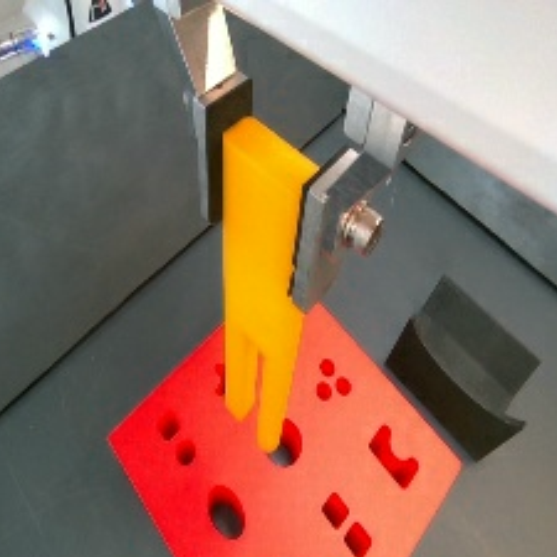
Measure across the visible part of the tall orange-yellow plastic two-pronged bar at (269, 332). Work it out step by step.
Actual size ≈ 14.4 cm
Edges: (269, 129), (269, 449)
Size in the image = 449 − 129 = 320 px
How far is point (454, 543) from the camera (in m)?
0.362
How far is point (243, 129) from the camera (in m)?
0.139
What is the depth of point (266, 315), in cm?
16.7
